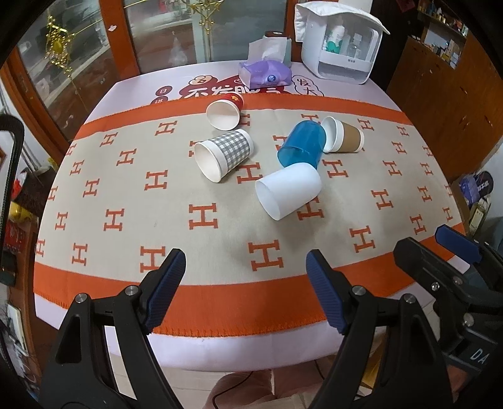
The answer for where the white plastic cup at (287, 189) is vertically in the image relative to the red paper cup at (224, 111) is down.
To place the blue translucent cup at (304, 144) at the red paper cup at (224, 111), the robot would have to move it horizontally to the left in the image.
To get to the spot where the blue translucent cup at (304, 144) is, the white plastic cup at (287, 189) should go, by the camera's axes, 41 mm right, 79 mm up and 37 mm forward.
